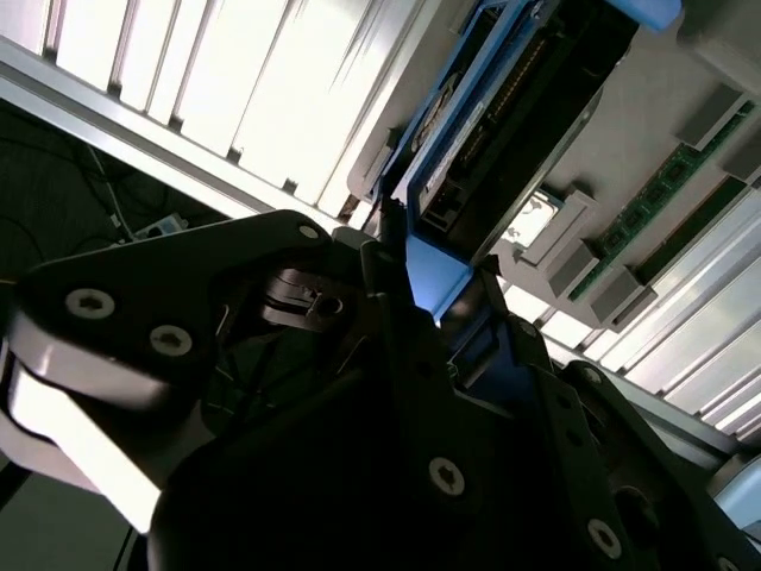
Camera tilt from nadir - 31 deg
